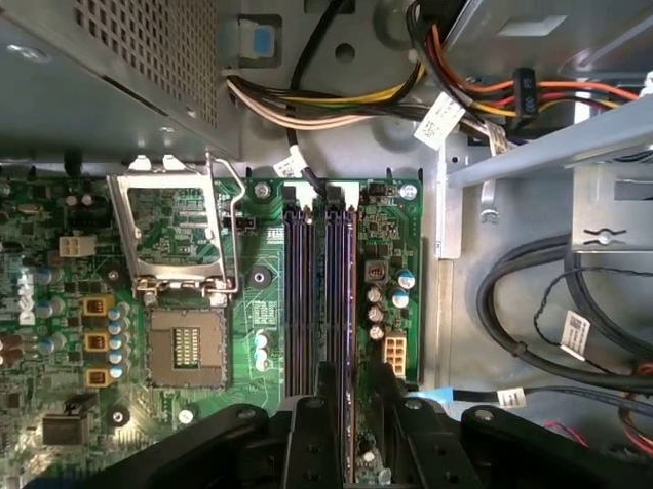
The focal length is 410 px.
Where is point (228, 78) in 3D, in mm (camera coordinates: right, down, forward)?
(-45, -76, 185)

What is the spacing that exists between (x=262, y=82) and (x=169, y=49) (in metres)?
0.090

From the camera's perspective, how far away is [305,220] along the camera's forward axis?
0.643 ft

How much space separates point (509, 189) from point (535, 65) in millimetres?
63

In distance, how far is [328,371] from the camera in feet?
0.489

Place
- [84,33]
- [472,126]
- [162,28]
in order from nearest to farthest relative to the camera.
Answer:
[84,33], [162,28], [472,126]

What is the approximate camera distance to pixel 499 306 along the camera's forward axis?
0.217 meters

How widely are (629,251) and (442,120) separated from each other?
91 millimetres

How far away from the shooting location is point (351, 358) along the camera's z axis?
0.197 m

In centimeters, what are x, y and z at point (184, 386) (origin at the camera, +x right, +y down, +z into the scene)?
(-7.3, 7.3, 20.6)

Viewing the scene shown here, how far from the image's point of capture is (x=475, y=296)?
21.6 centimetres

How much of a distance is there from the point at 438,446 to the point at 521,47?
0.478 ft

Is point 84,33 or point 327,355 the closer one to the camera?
point 84,33

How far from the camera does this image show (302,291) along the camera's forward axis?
0.198 meters

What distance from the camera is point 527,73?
17.4cm

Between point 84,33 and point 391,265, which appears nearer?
point 84,33

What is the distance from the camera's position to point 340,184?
0.189 meters

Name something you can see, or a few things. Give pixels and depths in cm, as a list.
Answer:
- ram (347,296): 19.4 cm
- open processor socket (184,349): 20.6 cm
